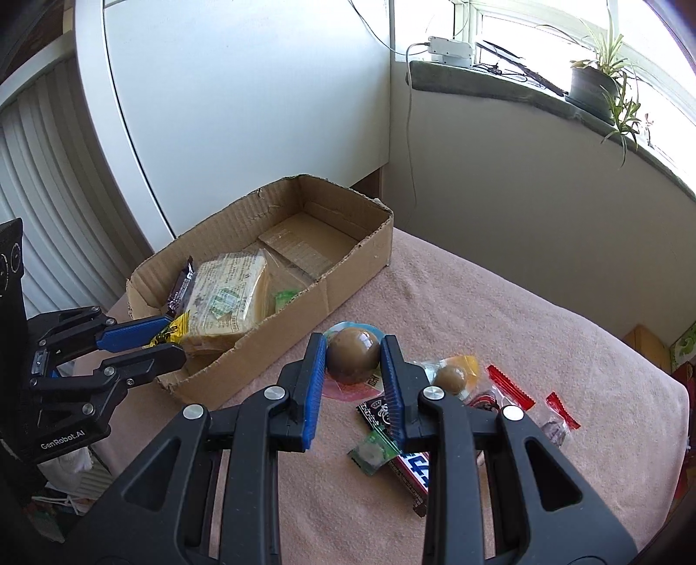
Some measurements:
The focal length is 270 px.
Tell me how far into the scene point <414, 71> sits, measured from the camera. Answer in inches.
About 20.0 inches.

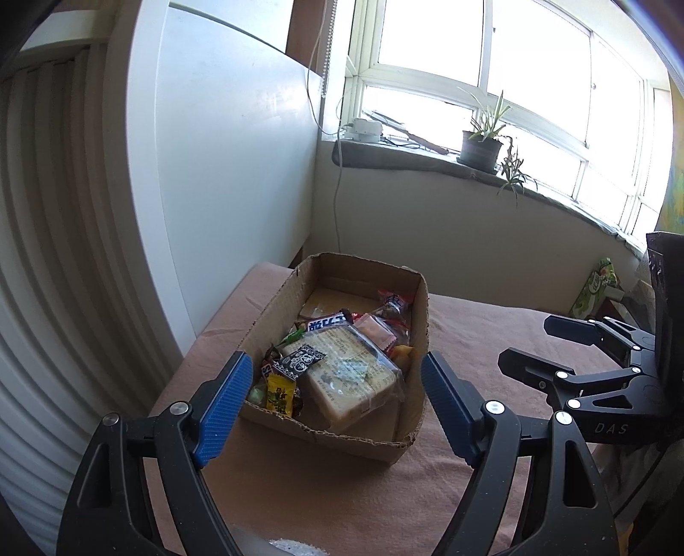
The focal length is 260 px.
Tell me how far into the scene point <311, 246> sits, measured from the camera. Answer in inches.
About 34.8 inches.

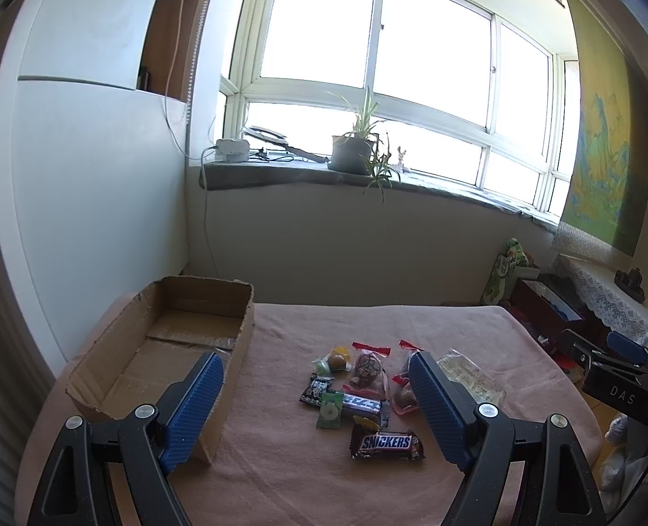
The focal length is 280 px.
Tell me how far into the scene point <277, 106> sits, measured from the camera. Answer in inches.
About 53.2 inches.

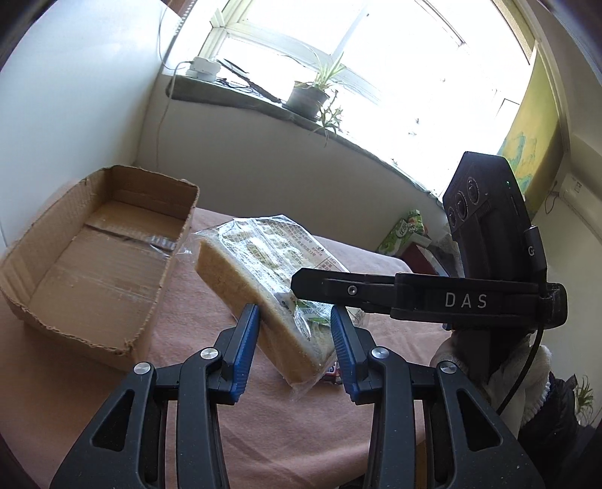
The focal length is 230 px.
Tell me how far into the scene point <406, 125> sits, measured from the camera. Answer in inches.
About 59.3 inches.

